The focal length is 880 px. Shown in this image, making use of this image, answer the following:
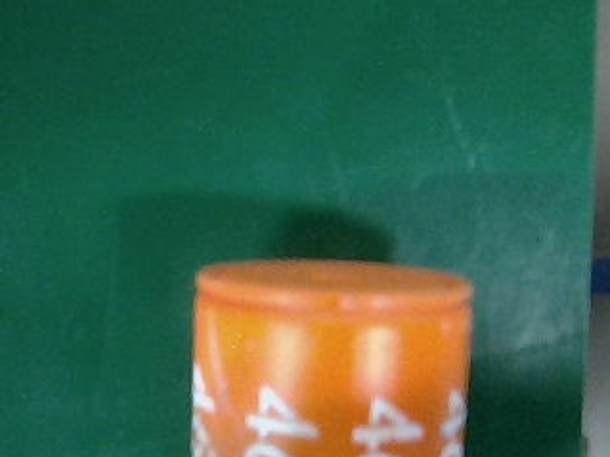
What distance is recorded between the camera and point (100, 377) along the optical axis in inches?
6.42

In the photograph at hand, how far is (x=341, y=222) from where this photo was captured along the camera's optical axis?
0.17 metres

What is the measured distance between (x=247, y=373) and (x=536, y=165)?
0.07 metres

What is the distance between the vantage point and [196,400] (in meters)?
0.14

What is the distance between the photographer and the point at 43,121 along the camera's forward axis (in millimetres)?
157

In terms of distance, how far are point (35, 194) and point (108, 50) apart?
0.093 ft

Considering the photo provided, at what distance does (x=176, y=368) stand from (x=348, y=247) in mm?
40

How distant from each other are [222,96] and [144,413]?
0.06m

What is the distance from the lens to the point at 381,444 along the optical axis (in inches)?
5.21

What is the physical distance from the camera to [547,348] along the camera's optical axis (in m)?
0.18

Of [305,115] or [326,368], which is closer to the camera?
[326,368]

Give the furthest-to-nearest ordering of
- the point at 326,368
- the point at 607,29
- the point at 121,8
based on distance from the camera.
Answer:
the point at 607,29 → the point at 121,8 → the point at 326,368

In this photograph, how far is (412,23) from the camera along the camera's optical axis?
16.5 cm

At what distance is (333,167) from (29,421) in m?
0.07

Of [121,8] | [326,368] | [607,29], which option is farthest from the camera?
[607,29]

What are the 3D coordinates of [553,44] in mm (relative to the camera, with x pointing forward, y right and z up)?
(170, 45, 33)

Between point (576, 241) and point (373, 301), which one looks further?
point (576, 241)

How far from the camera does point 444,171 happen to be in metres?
0.17

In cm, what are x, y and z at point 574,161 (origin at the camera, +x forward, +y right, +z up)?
(17.3, 5.1, 1.2)

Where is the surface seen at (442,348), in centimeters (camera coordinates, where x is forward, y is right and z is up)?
(13.7, 2.1, -1.9)

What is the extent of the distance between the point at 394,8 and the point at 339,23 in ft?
0.03

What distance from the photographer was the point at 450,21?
6.55 inches

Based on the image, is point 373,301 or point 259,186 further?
point 259,186
